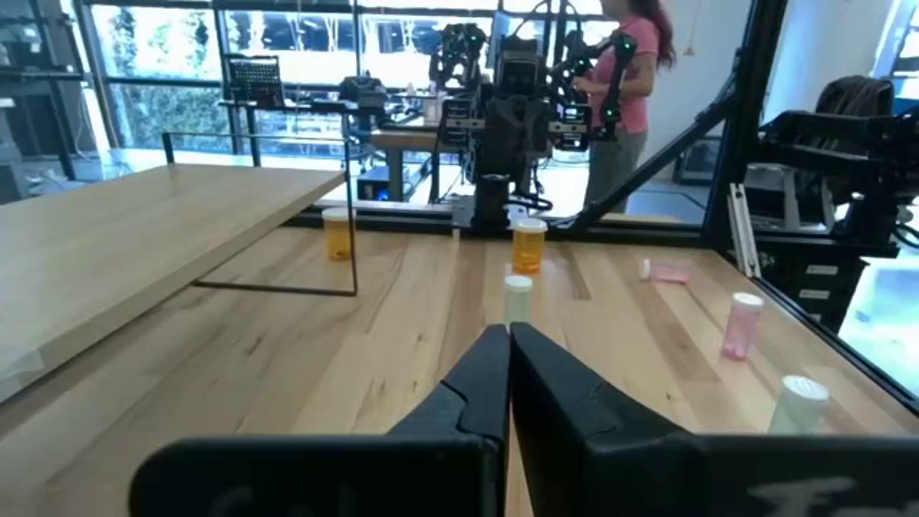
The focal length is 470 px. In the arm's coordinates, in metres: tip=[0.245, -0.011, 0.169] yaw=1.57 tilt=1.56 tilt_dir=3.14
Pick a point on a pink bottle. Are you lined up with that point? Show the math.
Pink bottle: at (741, 335)
Where the gripper would land if it went straight down: below the image
Offset right in the image ≈ 0.265 m
Offset up in the image ≈ 0.296 m
Image right, in the arm's axes = (cos(yaw), sin(yaw)) = (cos(1.57), sin(1.57)) = (0.001, 1.000)
Image up, in the arm's axes = (-sin(yaw), cos(yaw)) = (-1.000, 0.001)
Move = offset right × image right + offset up × image up = 0.265 × (0.001, 1.000) + 0.296 × (-1.000, 0.001) = (-0.296, 0.265) m
Goal = tip + move = (0.245, -0.011) + (-0.296, 0.265) = (-0.051, 0.254) m
Distance to move = √((-0.296)² + 0.265²) = 0.397 m
Lined up (within 0.02 m)? 0.397 ≥ 0.02, so no
